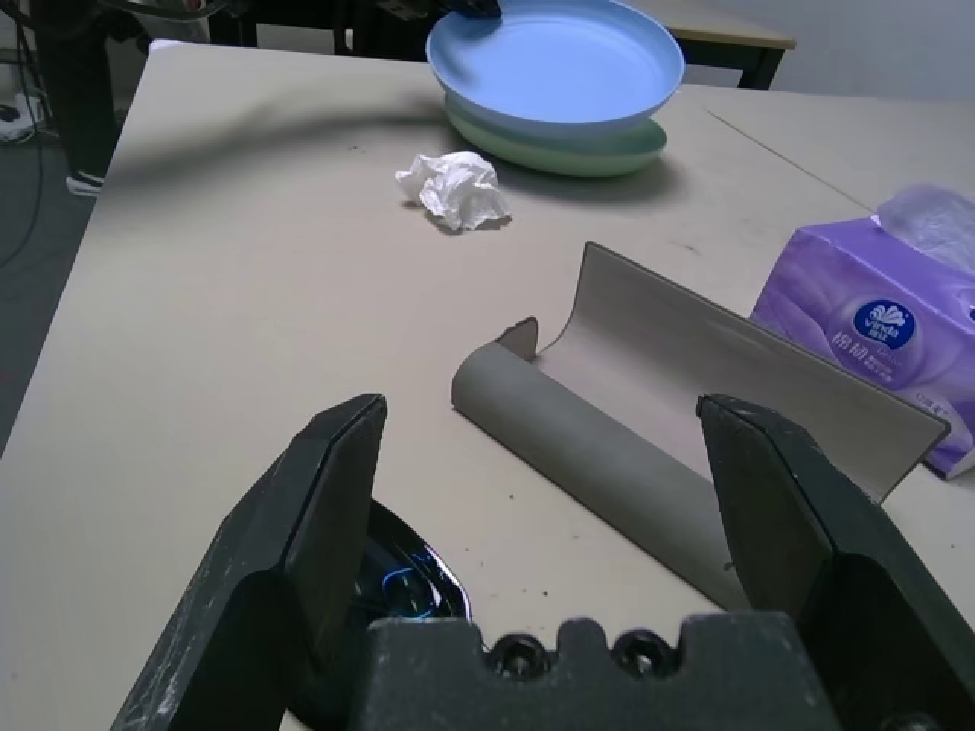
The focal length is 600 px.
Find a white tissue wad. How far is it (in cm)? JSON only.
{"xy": [454, 186], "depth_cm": 35.7}
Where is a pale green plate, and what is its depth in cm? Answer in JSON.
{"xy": [620, 153], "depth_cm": 44.4}
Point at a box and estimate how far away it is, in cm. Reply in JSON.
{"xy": [855, 296], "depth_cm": 27.6}
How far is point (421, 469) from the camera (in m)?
0.219
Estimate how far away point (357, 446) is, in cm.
10.8
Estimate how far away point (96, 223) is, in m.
0.310
